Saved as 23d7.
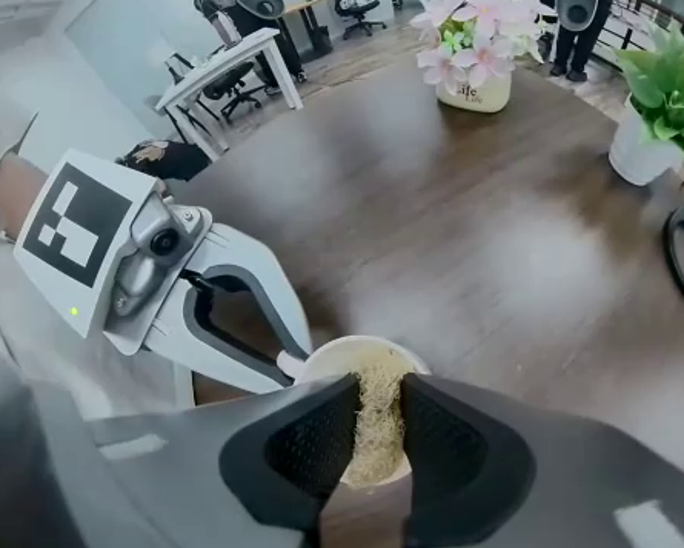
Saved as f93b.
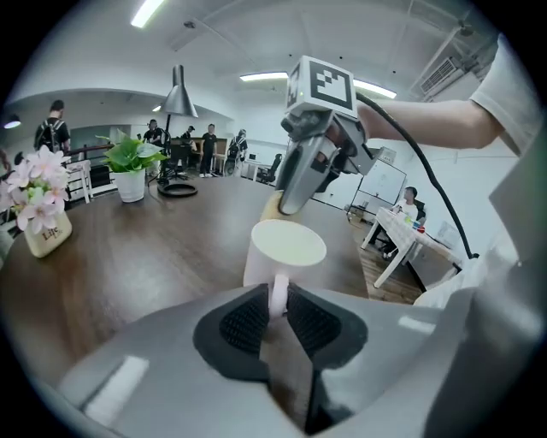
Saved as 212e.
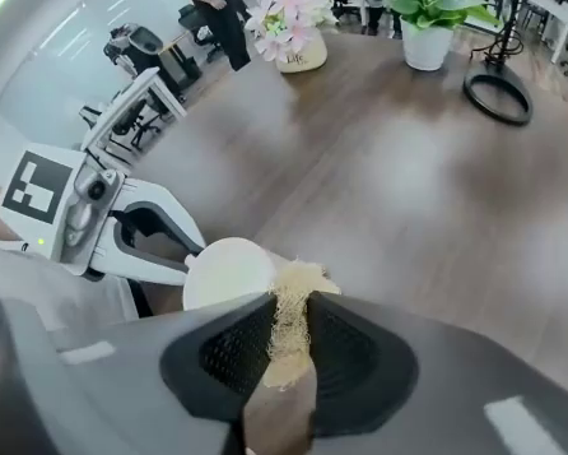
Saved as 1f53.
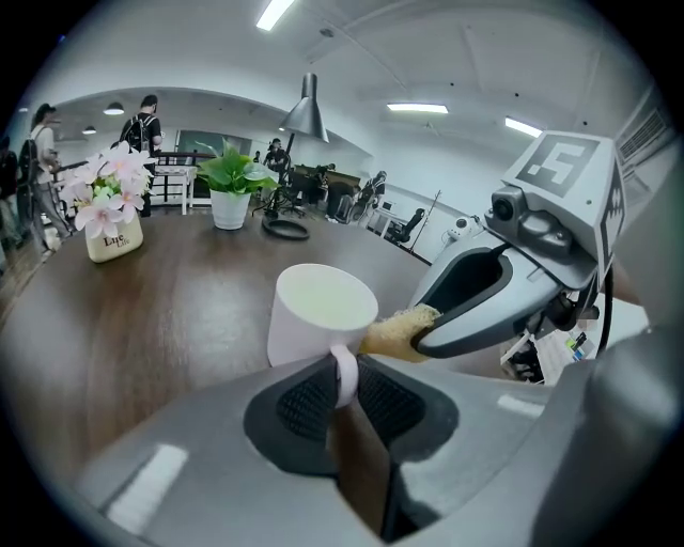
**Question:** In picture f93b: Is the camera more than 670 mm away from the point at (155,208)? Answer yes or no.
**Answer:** no

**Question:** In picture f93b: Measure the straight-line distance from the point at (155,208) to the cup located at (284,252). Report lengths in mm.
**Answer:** 384 mm

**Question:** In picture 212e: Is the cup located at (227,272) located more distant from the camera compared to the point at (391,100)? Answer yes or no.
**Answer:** no

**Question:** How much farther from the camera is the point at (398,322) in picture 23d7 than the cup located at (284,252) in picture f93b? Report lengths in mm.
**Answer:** 88 mm

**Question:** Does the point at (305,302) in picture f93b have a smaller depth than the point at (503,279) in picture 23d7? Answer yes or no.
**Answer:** yes

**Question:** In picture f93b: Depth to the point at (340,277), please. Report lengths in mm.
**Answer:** 222 mm

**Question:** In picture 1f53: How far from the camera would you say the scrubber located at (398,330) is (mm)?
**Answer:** 104 mm

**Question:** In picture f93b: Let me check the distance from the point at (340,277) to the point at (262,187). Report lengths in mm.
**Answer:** 641 mm

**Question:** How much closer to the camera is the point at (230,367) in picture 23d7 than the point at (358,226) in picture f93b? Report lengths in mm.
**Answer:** 2957 mm

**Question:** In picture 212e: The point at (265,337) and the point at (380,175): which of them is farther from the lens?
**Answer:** the point at (380,175)

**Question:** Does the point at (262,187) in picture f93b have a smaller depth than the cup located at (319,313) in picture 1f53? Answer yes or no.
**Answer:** no

